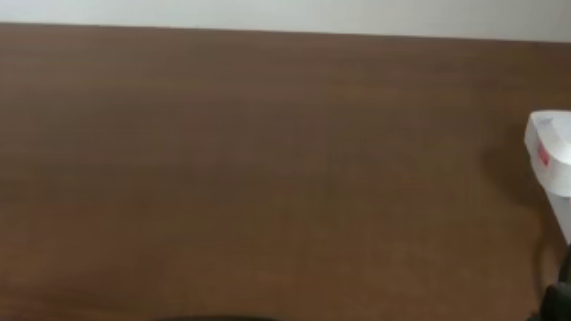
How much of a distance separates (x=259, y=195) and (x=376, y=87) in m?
0.183

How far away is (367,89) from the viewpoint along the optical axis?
1.690 ft

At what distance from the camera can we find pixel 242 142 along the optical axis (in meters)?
0.446

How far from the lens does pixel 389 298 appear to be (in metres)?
0.323

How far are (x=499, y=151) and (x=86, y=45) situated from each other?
1.373 ft

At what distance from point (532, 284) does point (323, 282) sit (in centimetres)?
11.6

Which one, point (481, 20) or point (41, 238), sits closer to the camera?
point (41, 238)

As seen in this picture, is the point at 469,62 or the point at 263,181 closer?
the point at 263,181

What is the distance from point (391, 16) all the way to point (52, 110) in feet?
1.154

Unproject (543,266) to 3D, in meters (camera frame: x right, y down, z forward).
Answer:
(0.148, 0.060, 0.343)

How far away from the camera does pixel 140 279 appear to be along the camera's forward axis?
33.1 centimetres

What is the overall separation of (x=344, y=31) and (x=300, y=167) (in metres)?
0.250

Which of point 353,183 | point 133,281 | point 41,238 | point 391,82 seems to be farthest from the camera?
point 391,82

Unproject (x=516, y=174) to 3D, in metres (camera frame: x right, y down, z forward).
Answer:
(0.163, 0.009, 0.415)

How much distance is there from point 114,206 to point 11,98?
7.64 inches

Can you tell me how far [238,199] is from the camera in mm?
389

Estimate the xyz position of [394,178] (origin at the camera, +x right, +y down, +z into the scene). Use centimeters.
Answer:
(7.6, 1.2, 41.0)

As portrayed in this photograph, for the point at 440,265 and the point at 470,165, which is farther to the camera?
the point at 470,165

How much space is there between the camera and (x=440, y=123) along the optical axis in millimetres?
470

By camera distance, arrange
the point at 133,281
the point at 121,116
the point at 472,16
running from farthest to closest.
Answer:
1. the point at 472,16
2. the point at 121,116
3. the point at 133,281

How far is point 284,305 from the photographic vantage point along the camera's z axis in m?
0.317

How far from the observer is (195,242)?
356 millimetres

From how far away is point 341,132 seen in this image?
1.507 feet
